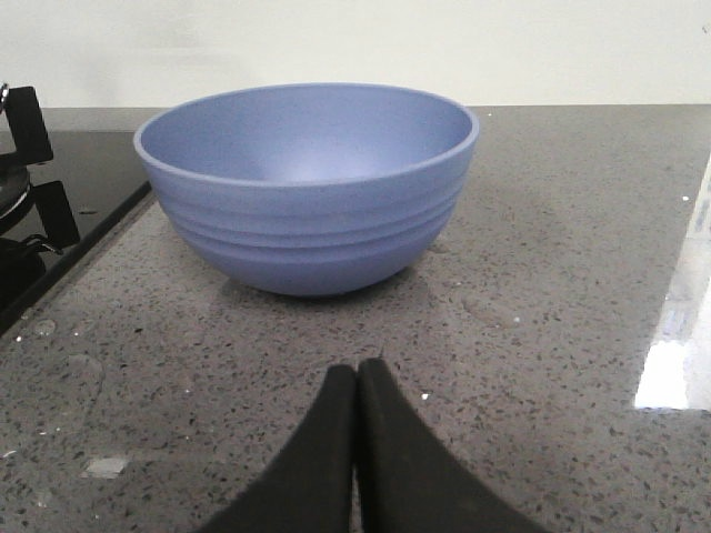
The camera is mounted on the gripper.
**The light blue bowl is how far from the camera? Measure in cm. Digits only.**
18.5

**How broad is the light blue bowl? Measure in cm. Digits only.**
11.9

